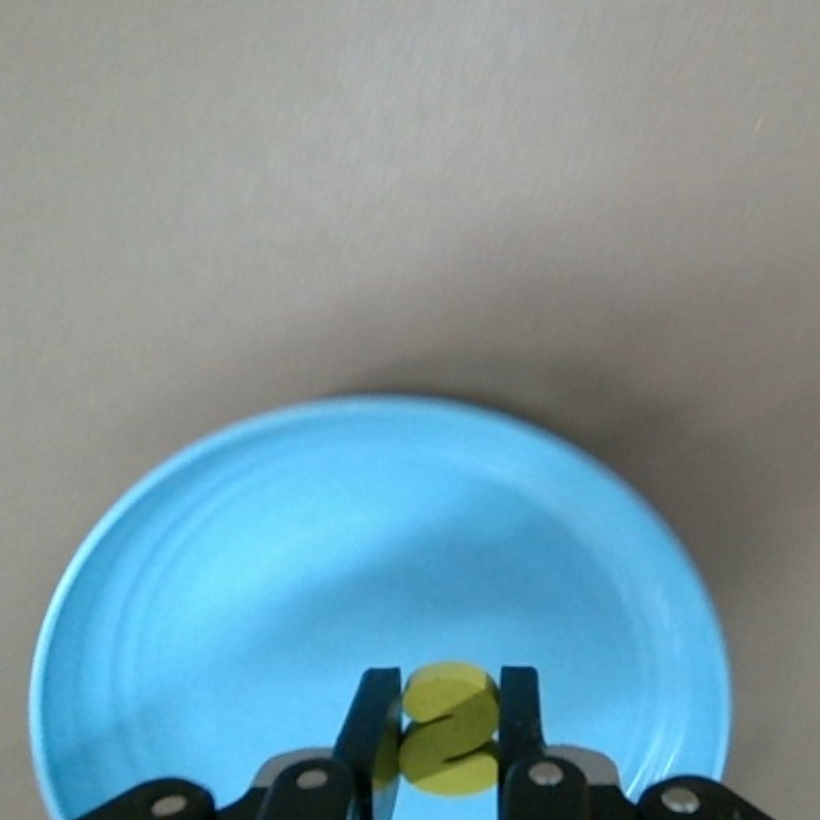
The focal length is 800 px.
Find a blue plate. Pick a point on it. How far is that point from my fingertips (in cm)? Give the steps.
Where the fingertips would meet: pixel (447, 713), depth ≈ 16.4 cm
Blue plate: pixel (330, 538), depth ≈ 23.1 cm
Ahead = object depth − fingertip depth = 23.1 − 16.4 = 6.7 cm
Right of the fingertips ≈ -3.8 cm
Down from the fingertips ≈ -2.6 cm
Straight-line distance = √(ahead² + right² + down²) = √(6.7² + (-3.8)² + (-2.6)²) = 8.1 cm
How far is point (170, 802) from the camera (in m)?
0.11
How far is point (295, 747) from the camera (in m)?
0.25
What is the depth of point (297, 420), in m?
0.20
